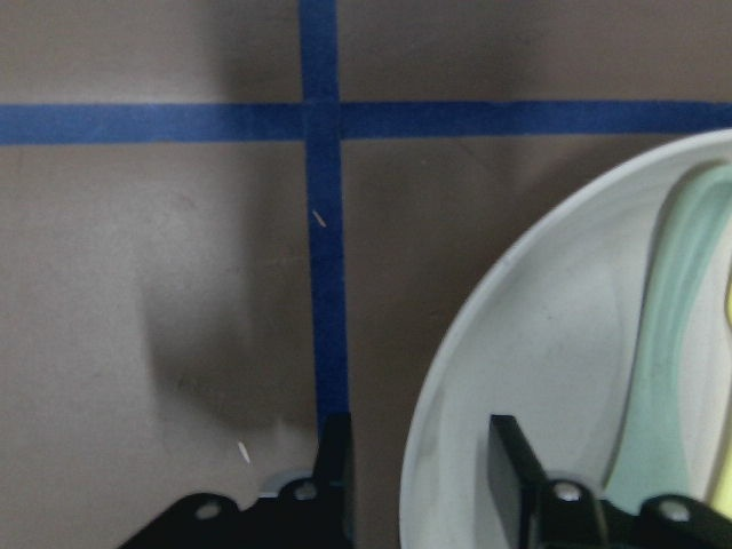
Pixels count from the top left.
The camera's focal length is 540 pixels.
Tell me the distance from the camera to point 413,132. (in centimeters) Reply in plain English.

By my estimate, point 413,132 is 15.9 cm from the camera.

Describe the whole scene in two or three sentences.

A pale, round-edged dish sits on a brownish-grey surface marked with crossing strips of tape. A mint-coloured item with a long, narrow part and a bit of something yellow lie in the dish. Two dark gripper fingers reach in from the bottom of the view.

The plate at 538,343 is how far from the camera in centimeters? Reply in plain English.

The plate at 538,343 sits 17.4 cm from the camera.

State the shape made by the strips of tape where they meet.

A cross

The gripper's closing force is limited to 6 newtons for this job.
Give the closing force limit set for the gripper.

The closing force limit is 6 newtons.

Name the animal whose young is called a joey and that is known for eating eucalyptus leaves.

That animal is the koala.

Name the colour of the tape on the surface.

The tape is blue.

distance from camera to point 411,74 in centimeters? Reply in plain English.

The camera's distance to point 411,74 comes out to 15.5 cm.

